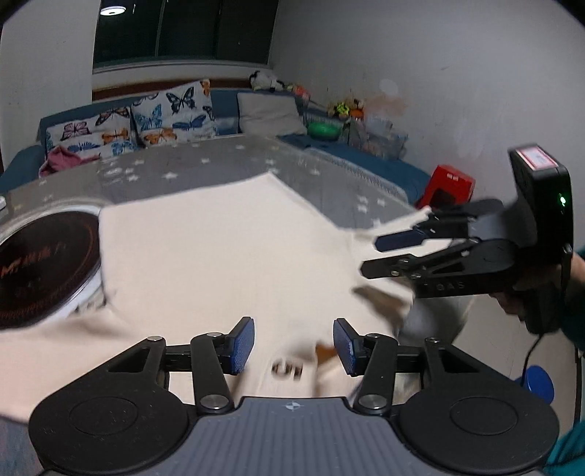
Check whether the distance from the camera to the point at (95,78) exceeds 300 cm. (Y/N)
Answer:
N
